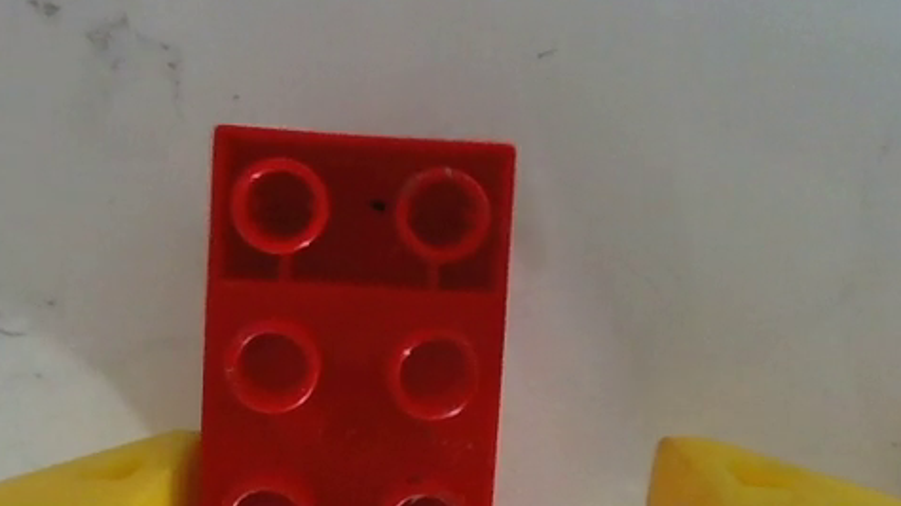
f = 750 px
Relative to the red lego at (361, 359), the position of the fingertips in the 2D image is lower.
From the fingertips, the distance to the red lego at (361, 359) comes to 2.8 cm.
